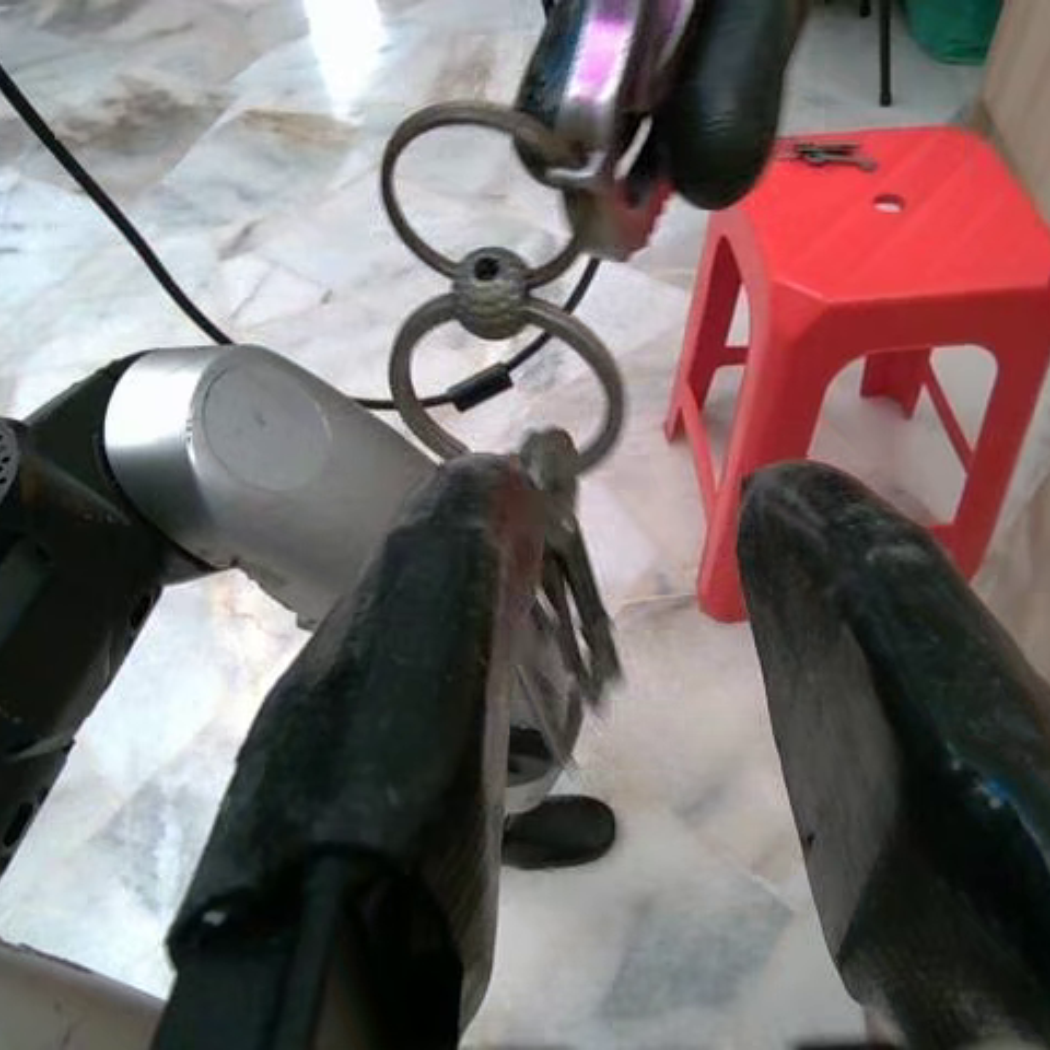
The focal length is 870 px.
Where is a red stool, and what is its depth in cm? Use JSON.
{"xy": [917, 252], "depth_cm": 71.6}
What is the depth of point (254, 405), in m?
0.310
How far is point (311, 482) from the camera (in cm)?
31.7
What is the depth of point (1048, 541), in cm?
37.2
